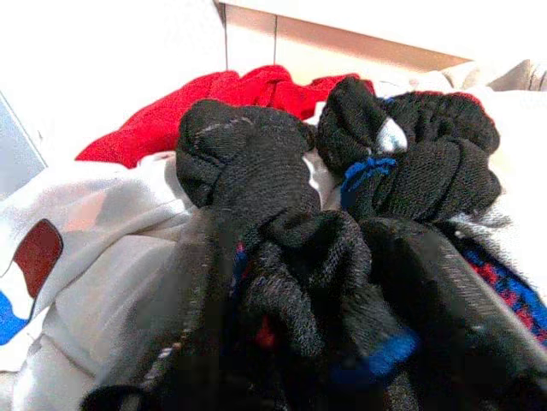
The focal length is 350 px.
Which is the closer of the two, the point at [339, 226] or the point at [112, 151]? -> point at [339, 226]
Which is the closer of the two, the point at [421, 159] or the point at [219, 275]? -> point at [219, 275]
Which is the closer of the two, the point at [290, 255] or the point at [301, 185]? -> point at [290, 255]
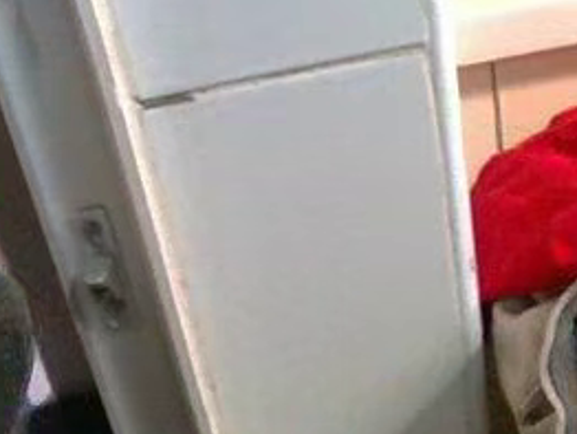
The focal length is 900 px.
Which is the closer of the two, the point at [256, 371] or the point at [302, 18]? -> point at [302, 18]
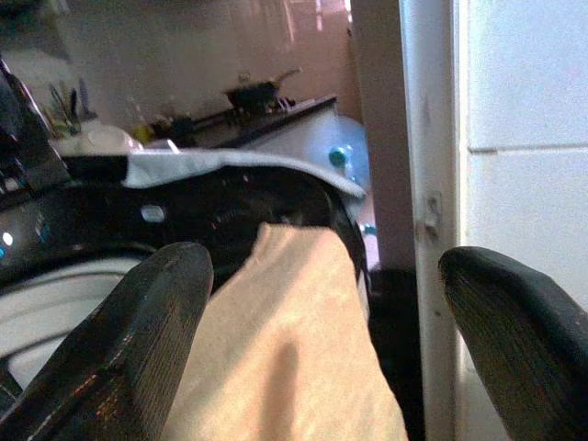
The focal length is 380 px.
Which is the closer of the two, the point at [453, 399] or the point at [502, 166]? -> point at [502, 166]
